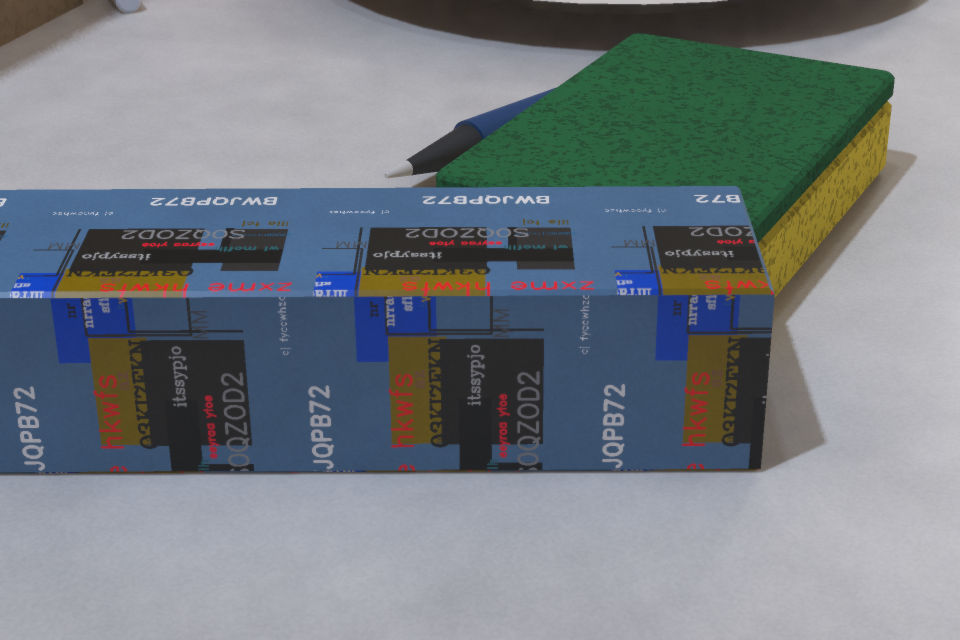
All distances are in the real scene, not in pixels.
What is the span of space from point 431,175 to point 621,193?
0.11m

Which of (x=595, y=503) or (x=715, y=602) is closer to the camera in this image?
(x=715, y=602)

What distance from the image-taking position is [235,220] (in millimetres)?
313

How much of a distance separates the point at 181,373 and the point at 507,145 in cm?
10.7

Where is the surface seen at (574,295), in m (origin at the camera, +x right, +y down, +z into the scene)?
(0.016, -0.004, 0.287)

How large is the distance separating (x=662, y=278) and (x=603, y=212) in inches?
1.13

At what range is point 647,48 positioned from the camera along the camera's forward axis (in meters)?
0.43

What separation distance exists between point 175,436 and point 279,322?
0.03m

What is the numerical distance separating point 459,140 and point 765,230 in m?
0.10

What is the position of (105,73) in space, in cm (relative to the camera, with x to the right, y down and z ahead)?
(-10.6, -7.0, 49.1)

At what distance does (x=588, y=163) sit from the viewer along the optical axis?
363 millimetres

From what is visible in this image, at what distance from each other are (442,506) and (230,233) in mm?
62

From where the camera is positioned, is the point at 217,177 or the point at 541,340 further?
the point at 217,177

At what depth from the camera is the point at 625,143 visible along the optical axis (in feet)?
1.22

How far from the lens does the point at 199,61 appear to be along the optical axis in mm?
500

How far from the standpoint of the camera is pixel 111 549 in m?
0.28

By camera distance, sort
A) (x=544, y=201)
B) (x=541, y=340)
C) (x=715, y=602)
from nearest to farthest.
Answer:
(x=715, y=602), (x=541, y=340), (x=544, y=201)

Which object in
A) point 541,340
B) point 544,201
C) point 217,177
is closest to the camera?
point 541,340

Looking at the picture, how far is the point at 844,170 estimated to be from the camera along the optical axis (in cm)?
38.7

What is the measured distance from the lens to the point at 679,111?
1.279 feet

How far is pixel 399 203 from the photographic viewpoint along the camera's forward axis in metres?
0.32

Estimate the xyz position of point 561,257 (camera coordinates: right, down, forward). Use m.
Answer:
(0.014, -0.011, 0.298)
